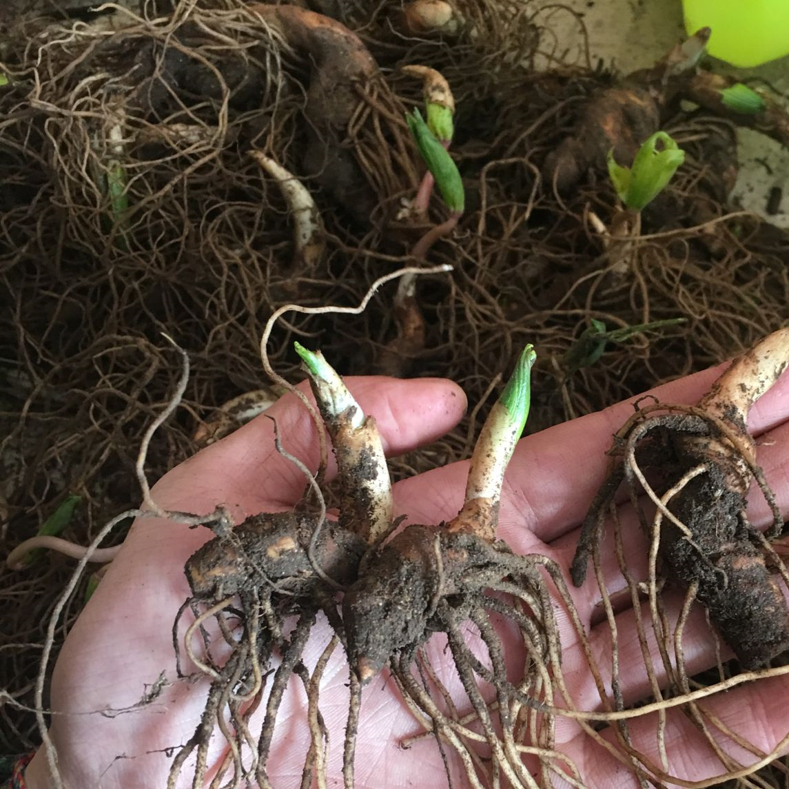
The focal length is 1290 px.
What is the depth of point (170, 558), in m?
0.238
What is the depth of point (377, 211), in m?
0.320
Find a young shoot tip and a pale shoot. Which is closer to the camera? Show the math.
Young shoot tip: pixel (437, 162), depth ≈ 28.0 cm
Pale shoot: pixel (496, 451), depth ≈ 23.9 cm
Depths: 23.9 < 28.0
Closer: pale shoot
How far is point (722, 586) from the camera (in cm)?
24.4
